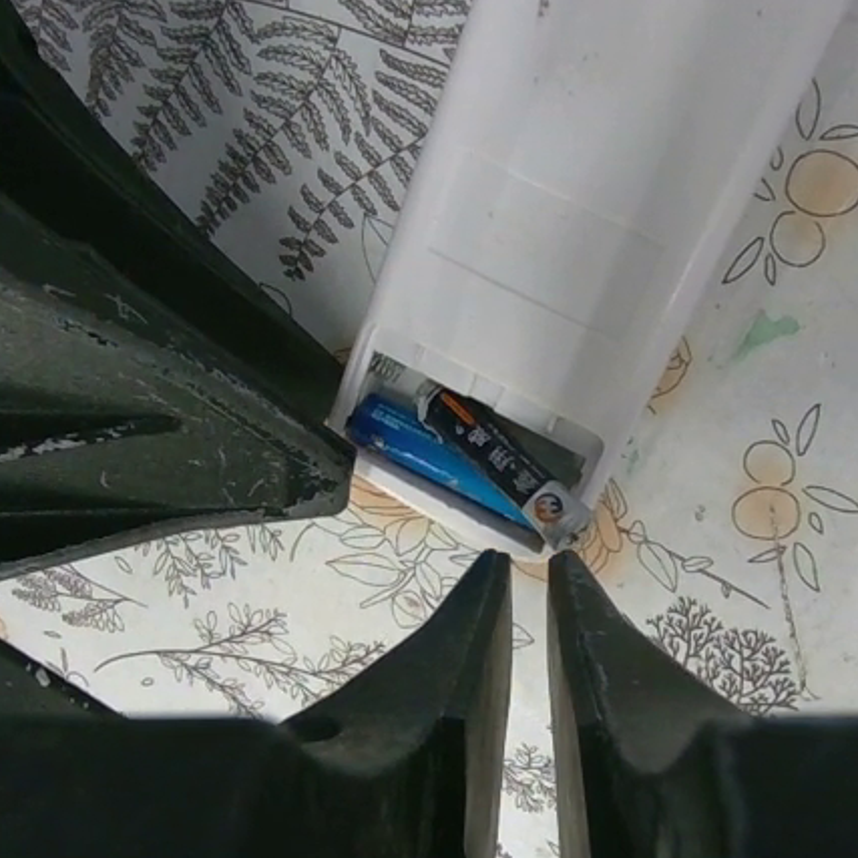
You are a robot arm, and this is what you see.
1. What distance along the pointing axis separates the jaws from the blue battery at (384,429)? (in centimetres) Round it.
Roughly 3 cm.
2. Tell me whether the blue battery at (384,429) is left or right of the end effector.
Left.
